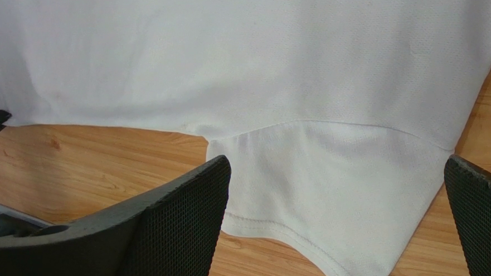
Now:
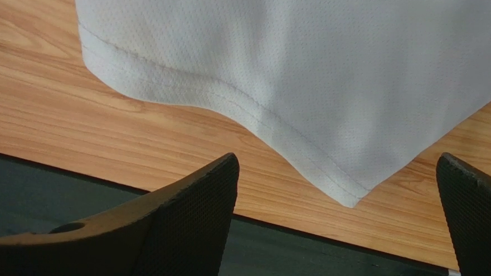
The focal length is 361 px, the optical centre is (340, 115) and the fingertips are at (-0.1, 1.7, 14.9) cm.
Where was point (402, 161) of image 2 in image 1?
[387, 270]
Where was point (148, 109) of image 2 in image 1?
[243, 246]
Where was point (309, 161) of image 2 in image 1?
[332, 270]
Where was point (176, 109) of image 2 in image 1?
[255, 245]
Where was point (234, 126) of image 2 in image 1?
[286, 255]
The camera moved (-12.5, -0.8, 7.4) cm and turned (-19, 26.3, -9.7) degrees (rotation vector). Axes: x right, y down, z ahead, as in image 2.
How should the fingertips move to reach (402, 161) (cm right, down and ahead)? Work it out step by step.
Match in image 1: (387, 270)
Lens distortion: small
Corrected for the turn = (387, 270) rotated by (19, -26.3, 9.7) degrees = (202, 137)
Parallax in x = 202 - 402 = -200 px
Pixels from centre = 202 - 340 = -138 px
Depth = (focal length * move right - pixels from centre * move ahead) / parallax = (361 * (-12.5) - (-138) * 7.4) / (-200) = (-4512.5 - (-1021.2)) / (-200) = -3491.3 / (-200) = 17.5 cm
Right of the camera = (x - centre x) * depth / focal length = (402 - 340) * 17.5 / 361 = 3.0 cm
Down from the camera = (y - centre y) * depth / focal length = (161 - 115) * 17.5 / 361 = 2.2 cm
Offset = (right, down, depth) - fingertips = (3.0, 2.2, 17.5) - (-0.1, 1.7, 14.9) = (3.1, 0.5, 2.6) cm
Between the fingers? no
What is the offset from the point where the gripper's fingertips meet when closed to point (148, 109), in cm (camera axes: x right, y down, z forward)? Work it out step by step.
Match in image 1: (243, 246)
Lens distortion: small
Corrected for the turn = (243, 246) rotated by (19, -26.3, 9.7) degrees = (20, 100)
Parallax in x = 20 - 148 = -128 px
Pixels from centre = 20 - 340 = -320 px
Depth = (focal length * move right - pixels from centre * move ahead) / parallax = (361 * (-12.5) - (-320) * 7.4) / (-128) = (-4512.5 - (-2368)) / (-128) = -2144.5 / (-128) = 16.8 cm
Right of the camera = (x - centre x) * depth / focal length = (148 - 340) * 16.8 / 361 = -8.9 cm
Down from the camera = (y - centre y) * depth / focal length = (109 - 115) * 16.8 / 361 = -0.3 cm
Offset = (right, down, depth) - fingertips = (-8.9, -0.3, 16.8) - (-0.1, 1.7, 14.9) = (-8.8, -2.0, 1.9) cm
Between the fingers? no
